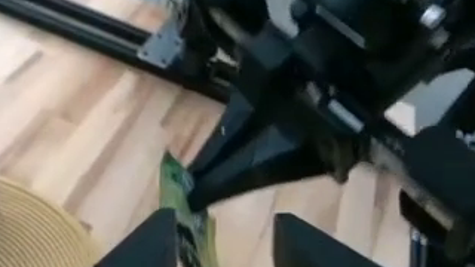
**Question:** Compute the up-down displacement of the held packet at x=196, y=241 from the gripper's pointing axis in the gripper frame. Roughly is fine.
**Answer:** Moving 2 in down aligns it.

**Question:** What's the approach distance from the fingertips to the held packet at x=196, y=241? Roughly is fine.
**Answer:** That'd be 4 in.

